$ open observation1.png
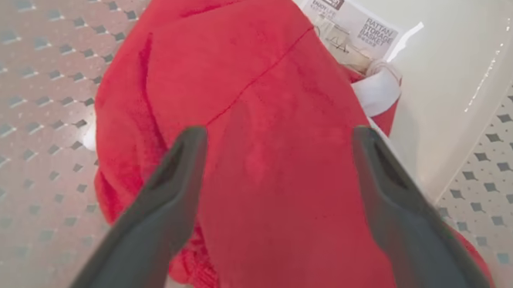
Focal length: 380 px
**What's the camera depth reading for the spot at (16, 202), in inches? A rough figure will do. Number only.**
6

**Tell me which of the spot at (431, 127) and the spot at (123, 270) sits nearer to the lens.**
spot at (123, 270)

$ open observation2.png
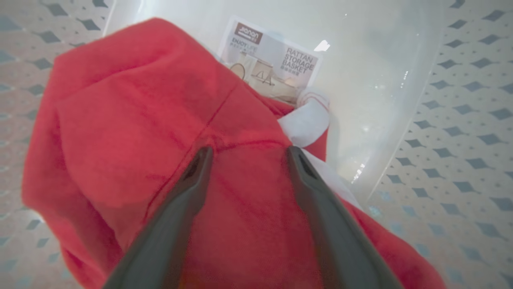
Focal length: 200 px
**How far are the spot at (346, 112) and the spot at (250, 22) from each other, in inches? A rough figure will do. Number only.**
4

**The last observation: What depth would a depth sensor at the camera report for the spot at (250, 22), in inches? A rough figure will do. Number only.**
5

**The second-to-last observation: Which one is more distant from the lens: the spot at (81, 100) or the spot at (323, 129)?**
spot at (81, 100)

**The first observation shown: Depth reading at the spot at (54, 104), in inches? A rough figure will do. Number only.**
7

